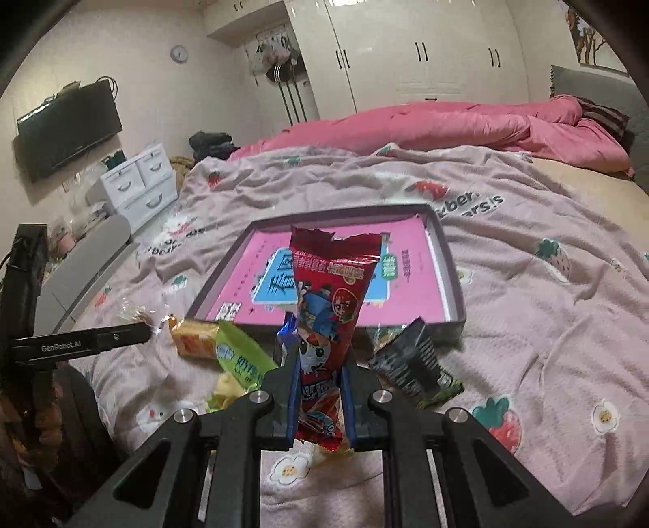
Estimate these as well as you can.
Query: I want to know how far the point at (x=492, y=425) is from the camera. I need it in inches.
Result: About 4.8 in.
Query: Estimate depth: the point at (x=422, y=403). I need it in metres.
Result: 0.161 m.
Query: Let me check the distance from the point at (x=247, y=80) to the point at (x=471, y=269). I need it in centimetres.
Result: Somewhere around 367.8 cm.
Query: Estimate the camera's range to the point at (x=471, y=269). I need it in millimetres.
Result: 263 mm or so.
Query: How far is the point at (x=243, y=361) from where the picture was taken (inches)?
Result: 8.2 in from the camera.
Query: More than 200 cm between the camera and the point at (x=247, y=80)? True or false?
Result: True.
